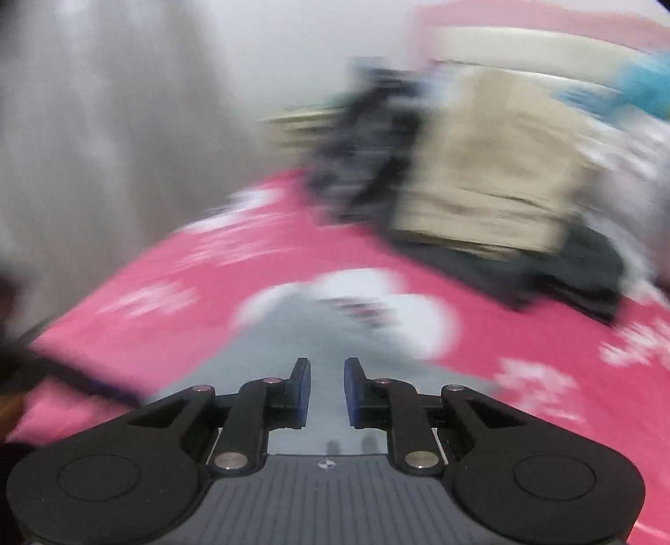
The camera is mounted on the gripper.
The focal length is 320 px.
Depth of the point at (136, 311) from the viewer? 438 millimeters
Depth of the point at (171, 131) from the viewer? 1265 millimeters
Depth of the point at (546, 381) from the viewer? 236 millimeters
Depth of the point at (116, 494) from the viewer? 36 millimeters
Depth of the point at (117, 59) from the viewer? 951 millimeters
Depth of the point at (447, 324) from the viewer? 324 millimeters
